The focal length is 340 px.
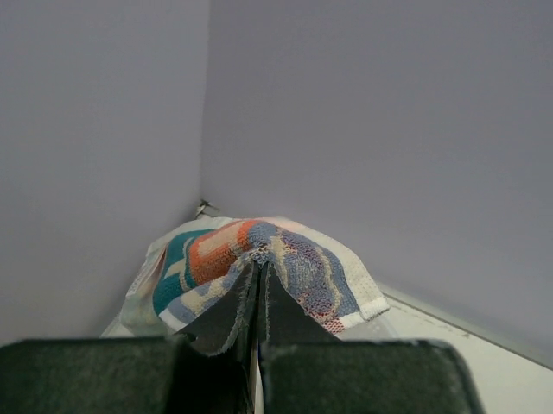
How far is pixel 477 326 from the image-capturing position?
0.747 m

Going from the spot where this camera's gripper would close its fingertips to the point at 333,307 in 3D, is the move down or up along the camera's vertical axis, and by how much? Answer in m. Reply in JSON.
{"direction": "down", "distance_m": 0.019}

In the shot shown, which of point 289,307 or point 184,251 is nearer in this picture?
point 289,307

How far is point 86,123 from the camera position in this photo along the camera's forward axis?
38.4 cm

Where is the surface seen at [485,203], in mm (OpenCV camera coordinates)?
(336, -11, 552)

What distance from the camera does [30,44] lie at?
0.944 ft

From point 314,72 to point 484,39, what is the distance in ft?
0.741

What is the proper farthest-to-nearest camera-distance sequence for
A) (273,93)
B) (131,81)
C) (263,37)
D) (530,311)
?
(530,311)
(273,93)
(263,37)
(131,81)

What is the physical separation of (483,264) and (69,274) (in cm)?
70.7

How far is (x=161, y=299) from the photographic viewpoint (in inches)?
6.46

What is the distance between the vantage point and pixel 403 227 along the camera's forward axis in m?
0.652

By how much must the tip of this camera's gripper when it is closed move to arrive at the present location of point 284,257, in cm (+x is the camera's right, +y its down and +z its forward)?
(0.9, -0.3, 0.3)

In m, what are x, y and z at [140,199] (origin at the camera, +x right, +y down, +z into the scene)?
(-0.239, -0.017, 0.566)

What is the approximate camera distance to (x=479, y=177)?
0.527 meters

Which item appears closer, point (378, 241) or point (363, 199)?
point (363, 199)

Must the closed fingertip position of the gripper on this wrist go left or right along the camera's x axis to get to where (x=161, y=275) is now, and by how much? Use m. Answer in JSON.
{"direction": "left", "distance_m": 0.054}

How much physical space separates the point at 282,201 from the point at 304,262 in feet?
1.900

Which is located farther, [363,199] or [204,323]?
[363,199]

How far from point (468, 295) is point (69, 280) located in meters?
0.741

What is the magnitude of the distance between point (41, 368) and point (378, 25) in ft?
1.669

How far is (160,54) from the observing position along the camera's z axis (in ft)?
1.483

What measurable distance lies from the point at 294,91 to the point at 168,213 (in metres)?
0.349

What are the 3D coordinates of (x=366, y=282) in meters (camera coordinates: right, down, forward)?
(0.040, 0.035, 0.159)

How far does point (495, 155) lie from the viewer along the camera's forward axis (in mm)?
496

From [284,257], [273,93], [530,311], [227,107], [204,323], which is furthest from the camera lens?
[530,311]

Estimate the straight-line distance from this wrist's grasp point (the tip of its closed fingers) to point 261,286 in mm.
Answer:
37

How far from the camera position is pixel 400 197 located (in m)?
0.608
